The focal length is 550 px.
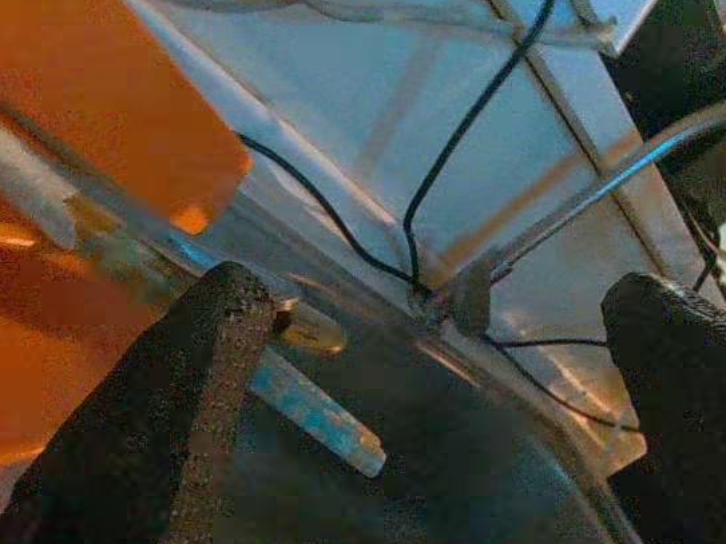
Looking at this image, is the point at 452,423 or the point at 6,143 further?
the point at 452,423

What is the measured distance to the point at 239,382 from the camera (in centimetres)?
8.4

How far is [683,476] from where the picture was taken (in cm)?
7.2

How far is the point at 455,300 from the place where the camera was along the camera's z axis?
427 millimetres

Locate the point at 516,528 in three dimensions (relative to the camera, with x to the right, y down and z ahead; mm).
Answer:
(151, 254, 529)

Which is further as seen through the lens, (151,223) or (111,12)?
(111,12)

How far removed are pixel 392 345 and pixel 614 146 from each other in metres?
0.242

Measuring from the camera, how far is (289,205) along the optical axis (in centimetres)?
37.1

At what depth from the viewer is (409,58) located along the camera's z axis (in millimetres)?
357

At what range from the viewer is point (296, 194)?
1.280ft

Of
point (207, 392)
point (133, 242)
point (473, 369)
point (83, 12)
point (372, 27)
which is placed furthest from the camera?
point (473, 369)

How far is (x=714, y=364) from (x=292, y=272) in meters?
0.276

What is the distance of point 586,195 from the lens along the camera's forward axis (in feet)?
1.328

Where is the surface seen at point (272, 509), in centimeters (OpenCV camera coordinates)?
(-7.2, 18.8, 43.3)

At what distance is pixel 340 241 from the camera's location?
40.6 cm

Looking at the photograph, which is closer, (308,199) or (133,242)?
(133,242)

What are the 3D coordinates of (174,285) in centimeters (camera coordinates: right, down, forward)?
(-4.2, 0.3, 12.1)

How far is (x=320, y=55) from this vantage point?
0.350m

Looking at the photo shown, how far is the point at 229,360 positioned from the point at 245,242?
0.231 meters

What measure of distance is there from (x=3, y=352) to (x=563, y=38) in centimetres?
34.5

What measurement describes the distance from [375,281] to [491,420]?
0.201m

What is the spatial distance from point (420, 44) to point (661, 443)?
0.324 m

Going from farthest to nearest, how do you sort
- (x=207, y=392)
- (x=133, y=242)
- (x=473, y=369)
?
1. (x=473, y=369)
2. (x=133, y=242)
3. (x=207, y=392)
